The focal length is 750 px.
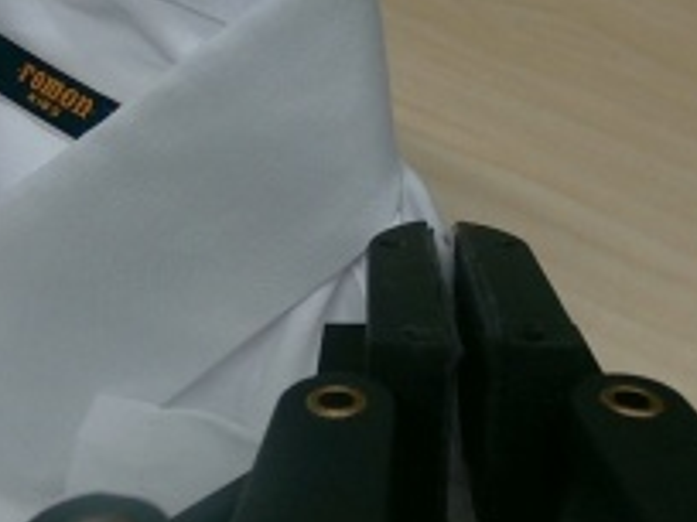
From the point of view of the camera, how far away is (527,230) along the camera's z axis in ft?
0.695

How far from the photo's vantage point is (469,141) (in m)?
0.229

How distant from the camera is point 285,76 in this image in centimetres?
10.8

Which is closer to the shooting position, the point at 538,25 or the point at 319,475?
the point at 319,475

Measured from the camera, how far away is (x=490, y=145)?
228mm

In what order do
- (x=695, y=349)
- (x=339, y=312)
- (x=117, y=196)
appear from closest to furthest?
(x=117, y=196)
(x=339, y=312)
(x=695, y=349)

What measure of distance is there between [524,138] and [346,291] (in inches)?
4.85

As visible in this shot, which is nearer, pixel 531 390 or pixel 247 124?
pixel 531 390

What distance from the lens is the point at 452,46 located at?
251 millimetres

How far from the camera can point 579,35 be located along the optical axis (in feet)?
0.835

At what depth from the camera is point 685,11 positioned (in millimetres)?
263

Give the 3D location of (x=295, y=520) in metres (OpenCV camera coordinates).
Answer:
(-0.004, 0.019, 0.055)

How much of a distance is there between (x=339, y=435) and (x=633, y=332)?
5.97 inches

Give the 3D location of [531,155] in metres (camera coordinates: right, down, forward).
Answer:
(0.057, -0.033, 0.226)

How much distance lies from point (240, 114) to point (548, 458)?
2.49 inches

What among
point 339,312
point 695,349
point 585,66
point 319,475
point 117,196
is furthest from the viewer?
point 585,66

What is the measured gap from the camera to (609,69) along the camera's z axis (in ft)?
0.808

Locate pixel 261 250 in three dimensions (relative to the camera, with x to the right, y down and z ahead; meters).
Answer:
(-0.014, -0.002, 0.119)

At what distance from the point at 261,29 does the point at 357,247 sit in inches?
1.63

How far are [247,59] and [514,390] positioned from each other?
60mm

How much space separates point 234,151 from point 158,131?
11 millimetres

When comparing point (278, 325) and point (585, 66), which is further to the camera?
point (585, 66)

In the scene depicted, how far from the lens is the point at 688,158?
8.93 inches
